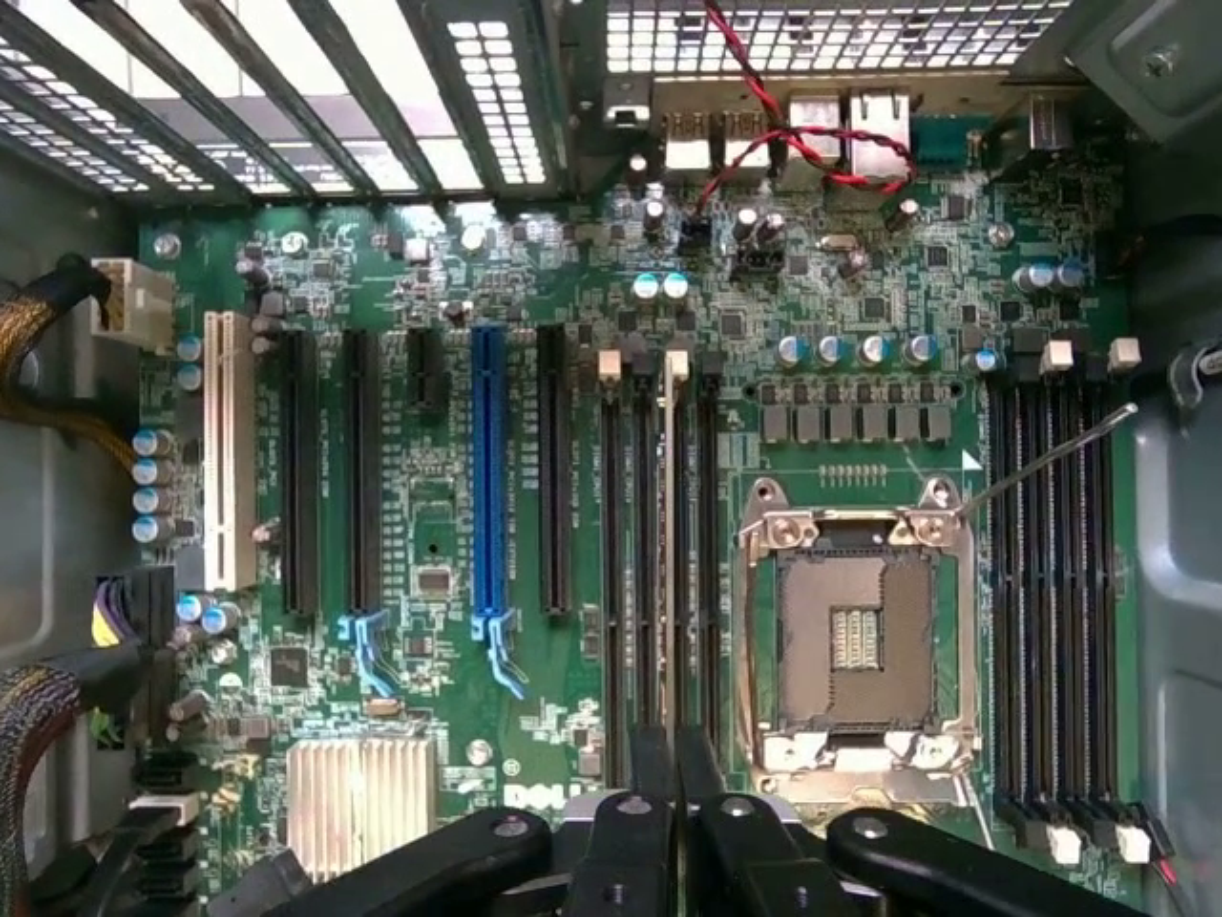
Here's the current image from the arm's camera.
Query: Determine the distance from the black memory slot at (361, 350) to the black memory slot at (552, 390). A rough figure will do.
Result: Around 6 cm, point to point.
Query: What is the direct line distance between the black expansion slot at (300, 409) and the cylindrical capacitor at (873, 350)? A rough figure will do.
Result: 18 cm
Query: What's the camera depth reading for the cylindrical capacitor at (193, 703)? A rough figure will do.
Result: That's 24 cm.
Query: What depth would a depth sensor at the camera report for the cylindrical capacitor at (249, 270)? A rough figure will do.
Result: Roughly 23 cm from the viewpoint.
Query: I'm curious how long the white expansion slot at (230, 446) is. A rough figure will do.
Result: I'd say 8 cm.
